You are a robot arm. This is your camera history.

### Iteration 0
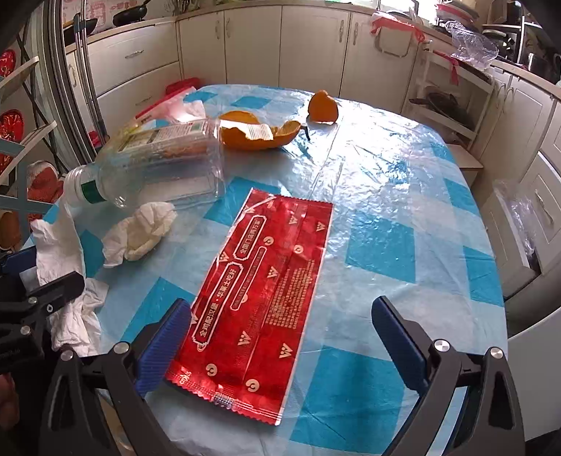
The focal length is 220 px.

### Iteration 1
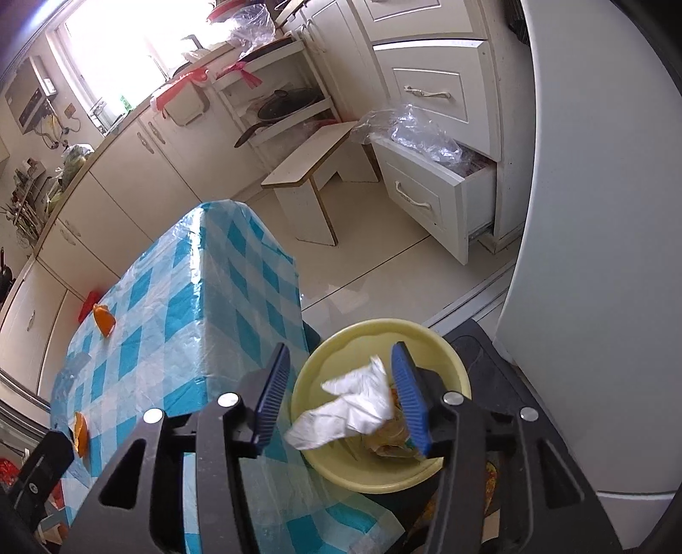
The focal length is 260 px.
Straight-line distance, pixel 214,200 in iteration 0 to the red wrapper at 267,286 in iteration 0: 8.9 centimetres.

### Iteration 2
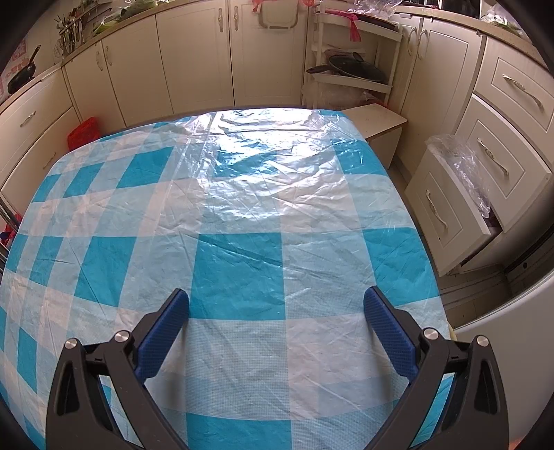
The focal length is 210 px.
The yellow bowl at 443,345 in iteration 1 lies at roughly 28.1 centimetres from the camera.
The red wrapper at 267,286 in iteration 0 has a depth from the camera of 12.8 centimetres.
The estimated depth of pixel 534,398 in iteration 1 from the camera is 38.2 centimetres.
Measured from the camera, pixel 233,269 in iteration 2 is 12.2 centimetres away.
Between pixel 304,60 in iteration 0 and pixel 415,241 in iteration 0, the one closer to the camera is pixel 415,241 in iteration 0.
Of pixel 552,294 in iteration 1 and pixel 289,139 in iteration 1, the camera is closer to pixel 552,294 in iteration 1.
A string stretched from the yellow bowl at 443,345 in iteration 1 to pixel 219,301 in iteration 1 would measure 24.9 centimetres.
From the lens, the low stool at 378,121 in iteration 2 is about 59.8 centimetres away.
